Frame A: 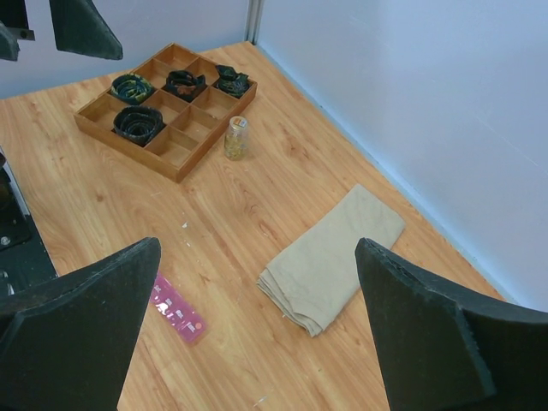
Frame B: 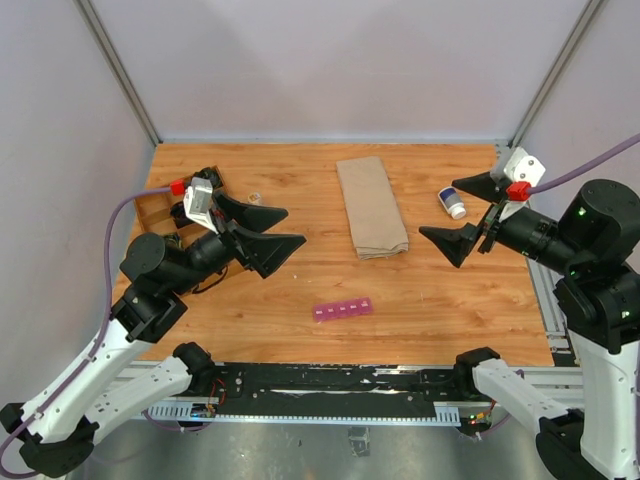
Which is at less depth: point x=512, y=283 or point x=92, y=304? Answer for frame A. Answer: Point x=92, y=304
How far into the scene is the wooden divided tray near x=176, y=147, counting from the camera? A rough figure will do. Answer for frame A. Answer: About 743 mm
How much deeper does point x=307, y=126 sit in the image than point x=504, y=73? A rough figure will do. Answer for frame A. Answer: About 309 mm
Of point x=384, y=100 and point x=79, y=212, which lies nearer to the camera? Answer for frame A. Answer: Point x=79, y=212
